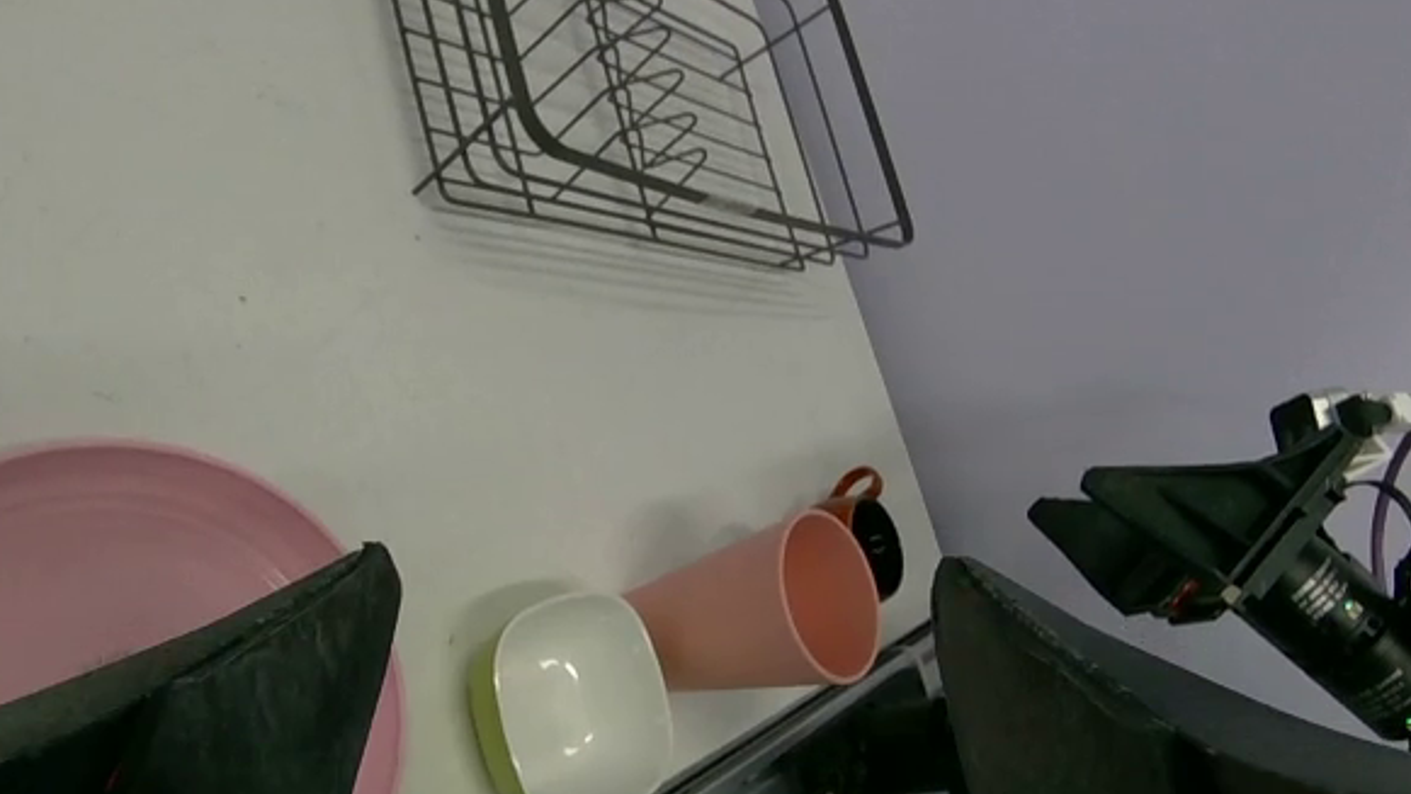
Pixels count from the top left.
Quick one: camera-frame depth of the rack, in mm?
about 694 millimeters
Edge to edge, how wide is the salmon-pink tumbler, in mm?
about 74 millimeters
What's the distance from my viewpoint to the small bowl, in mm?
about 488 millimeters
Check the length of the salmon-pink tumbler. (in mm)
about 120 millimeters
